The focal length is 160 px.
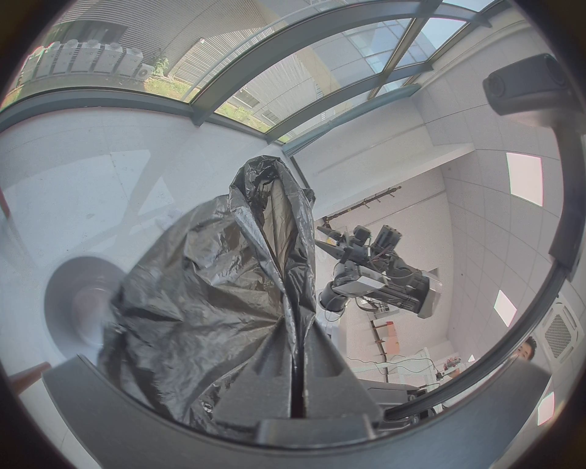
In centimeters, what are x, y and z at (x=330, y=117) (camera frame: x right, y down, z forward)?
(62.2, -193.5, 220.6)

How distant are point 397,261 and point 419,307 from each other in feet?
0.669

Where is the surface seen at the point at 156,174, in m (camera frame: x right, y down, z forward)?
(-0.618, -0.276, 0.553)

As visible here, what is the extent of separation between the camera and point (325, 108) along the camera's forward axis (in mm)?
1720

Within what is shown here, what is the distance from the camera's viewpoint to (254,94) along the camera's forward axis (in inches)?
43.25

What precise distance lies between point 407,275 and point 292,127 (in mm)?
2267

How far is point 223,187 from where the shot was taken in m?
0.950

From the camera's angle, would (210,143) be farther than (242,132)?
No

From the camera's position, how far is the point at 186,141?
756 mm

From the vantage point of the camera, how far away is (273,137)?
203.6 cm

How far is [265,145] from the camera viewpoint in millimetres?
1978

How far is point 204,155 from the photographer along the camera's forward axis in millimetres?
867

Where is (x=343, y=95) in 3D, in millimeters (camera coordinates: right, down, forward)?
(643, -1748, 1536)

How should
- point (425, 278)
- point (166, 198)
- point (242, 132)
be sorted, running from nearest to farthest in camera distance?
point (425, 278) < point (166, 198) < point (242, 132)

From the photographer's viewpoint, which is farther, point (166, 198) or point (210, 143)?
point (210, 143)

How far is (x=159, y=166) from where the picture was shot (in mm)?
575

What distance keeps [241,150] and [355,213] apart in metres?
2.989

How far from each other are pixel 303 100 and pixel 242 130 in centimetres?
86.8

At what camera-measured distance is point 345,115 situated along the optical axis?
208.0cm

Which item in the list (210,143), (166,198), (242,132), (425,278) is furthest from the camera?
(242,132)

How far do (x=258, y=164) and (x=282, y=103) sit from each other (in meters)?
1.942

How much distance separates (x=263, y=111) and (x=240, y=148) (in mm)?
590

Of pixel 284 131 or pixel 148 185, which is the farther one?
pixel 284 131
